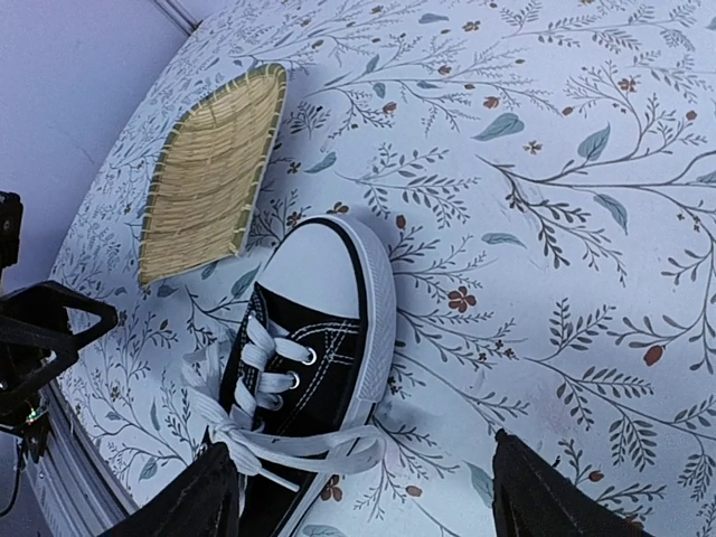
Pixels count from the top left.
What depth does the camera see pixel (336, 265) at? Round it.

0.19 m

What depth does the camera see pixel (288, 67) at? Round it.

0.37 m

What depth does the camera see pixel (544, 518) at? Round it.

0.06 m

What depth does the camera see pixel (622, 209) at? Round it.

0.17 m

What depth does the camera see pixel (374, 523) at? Round it.

0.16 m

What depth does the camera see pixel (523, 278) at? Round it.

0.18 m

